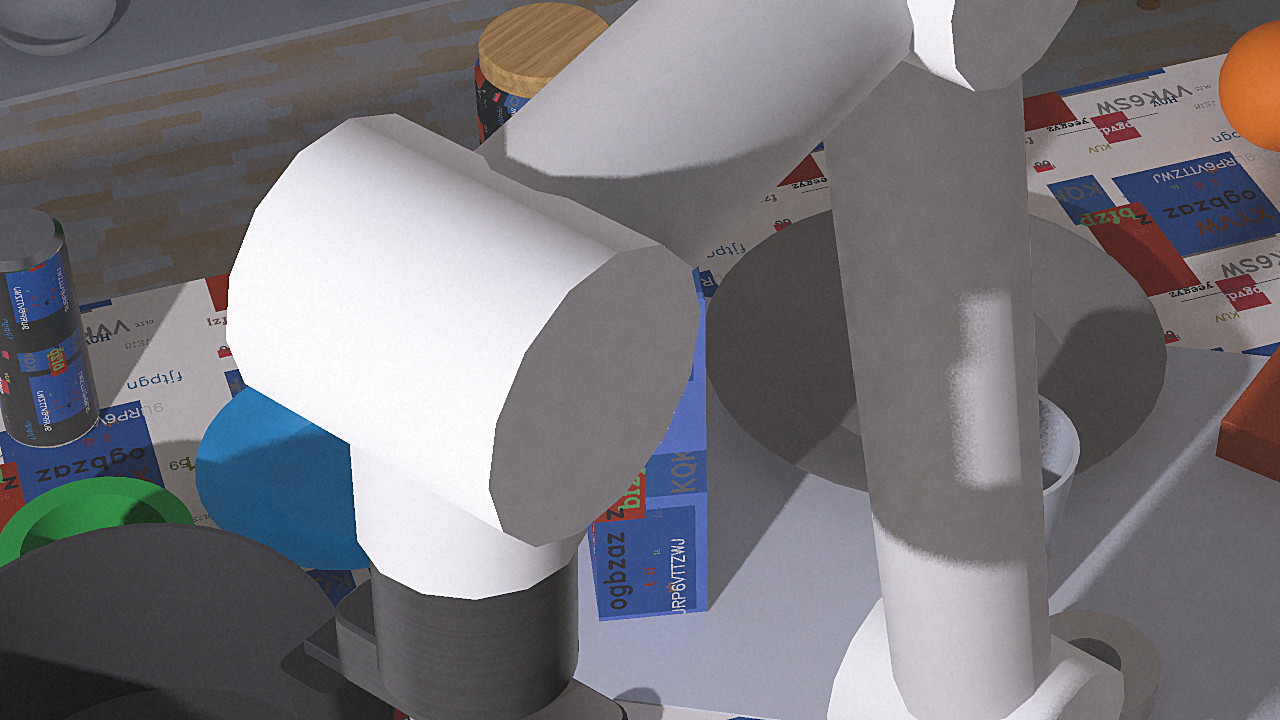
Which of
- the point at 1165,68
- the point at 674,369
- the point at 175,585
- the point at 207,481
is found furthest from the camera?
the point at 1165,68

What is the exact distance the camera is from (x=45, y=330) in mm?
1479

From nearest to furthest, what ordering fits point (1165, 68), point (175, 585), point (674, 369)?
point (674, 369) → point (175, 585) → point (1165, 68)

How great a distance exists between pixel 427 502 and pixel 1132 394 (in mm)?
842

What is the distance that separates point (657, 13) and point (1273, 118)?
971 millimetres

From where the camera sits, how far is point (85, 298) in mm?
2941

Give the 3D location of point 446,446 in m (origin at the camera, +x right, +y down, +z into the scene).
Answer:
(-0.049, 0.022, 0.706)

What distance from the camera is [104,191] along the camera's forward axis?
121.22 inches

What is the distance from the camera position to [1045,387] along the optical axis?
5.077ft

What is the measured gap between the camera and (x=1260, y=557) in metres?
1.45

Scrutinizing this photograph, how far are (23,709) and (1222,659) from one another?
597mm

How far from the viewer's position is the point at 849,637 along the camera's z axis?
1415mm

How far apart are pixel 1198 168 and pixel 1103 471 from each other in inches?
11.14

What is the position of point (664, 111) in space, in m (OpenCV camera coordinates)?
(0.007, -0.067, 0.754)

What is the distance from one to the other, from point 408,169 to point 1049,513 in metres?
0.68

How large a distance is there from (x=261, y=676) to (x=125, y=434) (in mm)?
226

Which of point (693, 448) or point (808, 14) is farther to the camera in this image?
point (693, 448)

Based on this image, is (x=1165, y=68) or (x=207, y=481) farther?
(x=1165, y=68)

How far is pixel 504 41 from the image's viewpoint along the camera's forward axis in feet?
5.09

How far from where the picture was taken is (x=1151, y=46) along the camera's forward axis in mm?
3241

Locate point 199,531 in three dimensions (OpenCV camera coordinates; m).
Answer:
(-0.210, 0.082, 1.323)

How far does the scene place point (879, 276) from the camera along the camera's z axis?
0.93 m
